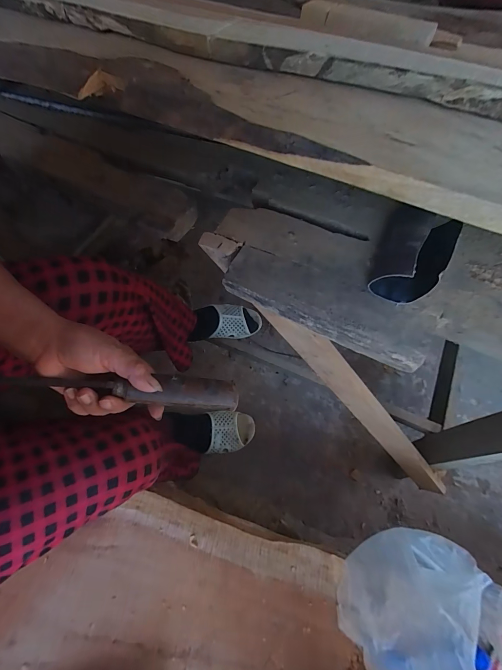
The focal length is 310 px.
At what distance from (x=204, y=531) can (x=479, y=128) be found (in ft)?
1.771

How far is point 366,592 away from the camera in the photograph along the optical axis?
0.464 meters

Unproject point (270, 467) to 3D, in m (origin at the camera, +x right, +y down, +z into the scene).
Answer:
(0.038, 0.318, 0.810)

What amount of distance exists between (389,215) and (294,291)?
0.131 metres

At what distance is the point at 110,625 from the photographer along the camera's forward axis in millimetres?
388

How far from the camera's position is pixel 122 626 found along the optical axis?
39.1 centimetres

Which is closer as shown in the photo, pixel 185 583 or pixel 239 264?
pixel 239 264

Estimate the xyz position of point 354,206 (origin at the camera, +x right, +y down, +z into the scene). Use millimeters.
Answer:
(113, -148, 347)

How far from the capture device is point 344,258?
0.311 metres

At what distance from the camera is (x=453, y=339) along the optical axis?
12.15 inches

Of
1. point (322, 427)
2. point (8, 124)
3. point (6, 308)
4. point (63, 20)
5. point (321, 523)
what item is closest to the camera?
point (6, 308)

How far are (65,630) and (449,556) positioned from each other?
0.473 m

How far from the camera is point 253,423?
32.04 inches

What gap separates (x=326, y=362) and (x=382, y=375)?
565 millimetres

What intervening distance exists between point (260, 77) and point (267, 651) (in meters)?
0.647

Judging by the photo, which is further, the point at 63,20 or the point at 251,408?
the point at 251,408

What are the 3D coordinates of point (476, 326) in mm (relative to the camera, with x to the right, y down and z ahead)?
(194, -11, 292)

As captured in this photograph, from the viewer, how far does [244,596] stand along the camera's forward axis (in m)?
0.431

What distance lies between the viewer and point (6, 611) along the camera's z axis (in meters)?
0.367

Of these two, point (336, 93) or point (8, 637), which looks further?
point (8, 637)

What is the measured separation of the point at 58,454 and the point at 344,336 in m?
0.345

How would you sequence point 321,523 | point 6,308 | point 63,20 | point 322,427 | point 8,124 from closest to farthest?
point 6,308 < point 63,20 < point 8,124 < point 321,523 < point 322,427

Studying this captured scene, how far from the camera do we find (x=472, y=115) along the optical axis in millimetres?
256
